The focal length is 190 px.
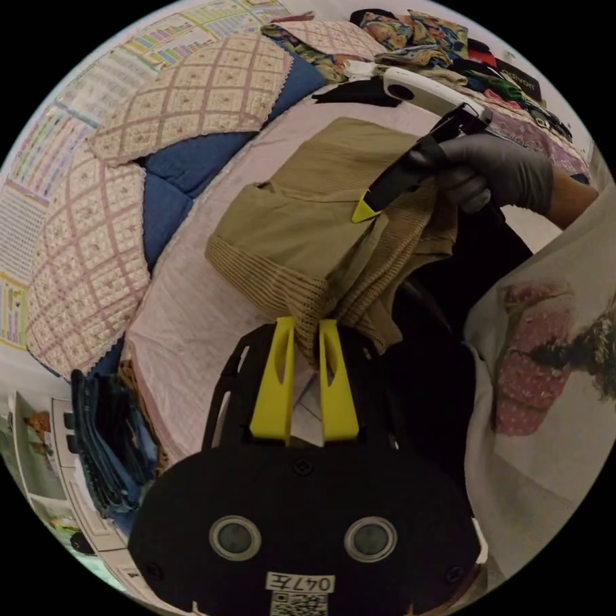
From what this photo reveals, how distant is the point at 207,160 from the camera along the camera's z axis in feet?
3.92

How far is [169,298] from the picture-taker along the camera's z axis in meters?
1.04

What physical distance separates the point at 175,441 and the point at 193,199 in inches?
73.63

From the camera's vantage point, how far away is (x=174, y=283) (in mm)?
1055

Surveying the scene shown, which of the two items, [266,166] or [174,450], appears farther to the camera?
[266,166]

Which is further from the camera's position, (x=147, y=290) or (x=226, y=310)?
(x=147, y=290)

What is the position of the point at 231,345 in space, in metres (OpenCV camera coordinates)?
(-0.315, 0.151, 0.732)

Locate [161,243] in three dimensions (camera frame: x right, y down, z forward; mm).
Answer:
(-1205, -554, 1249)

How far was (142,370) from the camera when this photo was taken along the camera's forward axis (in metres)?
1.00

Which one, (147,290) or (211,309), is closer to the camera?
(211,309)

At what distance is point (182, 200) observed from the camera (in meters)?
1.28

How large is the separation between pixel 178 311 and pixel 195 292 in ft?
0.60

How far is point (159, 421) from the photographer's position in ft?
2.72

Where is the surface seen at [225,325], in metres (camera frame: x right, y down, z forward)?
(-0.353, 0.071, 0.768)

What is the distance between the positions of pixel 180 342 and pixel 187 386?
0.23 metres

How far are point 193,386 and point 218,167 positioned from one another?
67.09 inches

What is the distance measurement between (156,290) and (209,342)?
854 mm

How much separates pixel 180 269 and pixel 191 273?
179 millimetres

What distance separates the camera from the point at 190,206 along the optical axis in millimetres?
1355

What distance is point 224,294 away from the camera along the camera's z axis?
2.681 feet

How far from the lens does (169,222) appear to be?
1.24 metres
